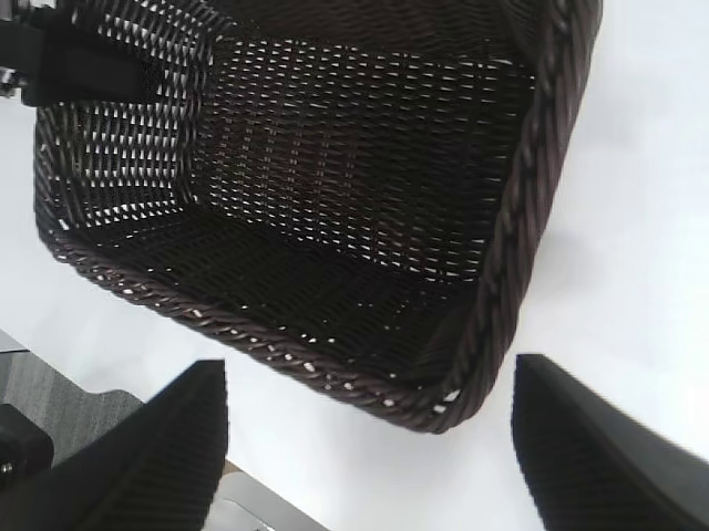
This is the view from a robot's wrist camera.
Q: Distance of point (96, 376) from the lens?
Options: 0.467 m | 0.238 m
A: 0.467 m
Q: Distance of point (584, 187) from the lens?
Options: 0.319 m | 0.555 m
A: 0.319 m
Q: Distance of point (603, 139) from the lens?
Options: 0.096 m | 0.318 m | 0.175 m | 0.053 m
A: 0.318 m
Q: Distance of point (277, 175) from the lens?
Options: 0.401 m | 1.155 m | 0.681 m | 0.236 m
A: 0.401 m
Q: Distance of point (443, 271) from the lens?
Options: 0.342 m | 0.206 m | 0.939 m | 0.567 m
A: 0.342 m
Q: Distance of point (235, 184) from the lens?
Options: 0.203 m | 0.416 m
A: 0.416 m
